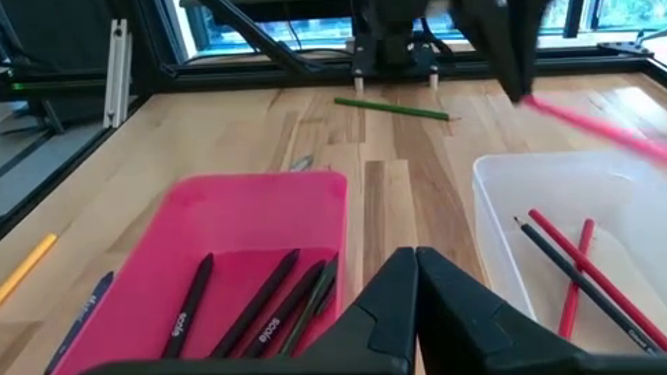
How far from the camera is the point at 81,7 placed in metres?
2.455

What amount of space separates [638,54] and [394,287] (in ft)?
2.456

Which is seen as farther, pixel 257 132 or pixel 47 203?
pixel 257 132

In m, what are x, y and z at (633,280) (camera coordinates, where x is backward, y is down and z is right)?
(-0.293, 0.066, 0.211)

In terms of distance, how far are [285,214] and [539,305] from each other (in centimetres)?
19.2

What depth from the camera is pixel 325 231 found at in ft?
1.135

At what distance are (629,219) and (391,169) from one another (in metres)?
0.217

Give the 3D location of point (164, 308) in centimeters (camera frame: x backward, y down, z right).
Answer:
(-30.0, 7.9, -10.9)

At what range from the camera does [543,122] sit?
0.512 metres

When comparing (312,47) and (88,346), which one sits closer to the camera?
(88,346)

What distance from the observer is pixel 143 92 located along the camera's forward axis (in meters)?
0.680

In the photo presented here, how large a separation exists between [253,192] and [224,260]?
62mm

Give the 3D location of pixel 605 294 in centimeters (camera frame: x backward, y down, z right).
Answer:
(-28.5, 7.3, 18.5)

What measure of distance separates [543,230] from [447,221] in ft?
0.257

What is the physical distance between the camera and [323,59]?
2.268ft

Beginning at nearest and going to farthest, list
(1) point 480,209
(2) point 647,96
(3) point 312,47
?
1. (1) point 480,209
2. (2) point 647,96
3. (3) point 312,47

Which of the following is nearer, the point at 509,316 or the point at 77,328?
the point at 509,316

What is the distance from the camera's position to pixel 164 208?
314 mm

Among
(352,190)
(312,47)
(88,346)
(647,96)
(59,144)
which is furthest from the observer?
(59,144)

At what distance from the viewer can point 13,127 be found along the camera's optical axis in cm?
265.4

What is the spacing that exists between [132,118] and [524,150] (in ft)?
1.640

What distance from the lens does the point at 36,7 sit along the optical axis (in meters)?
2.410

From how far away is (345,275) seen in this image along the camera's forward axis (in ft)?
1.095
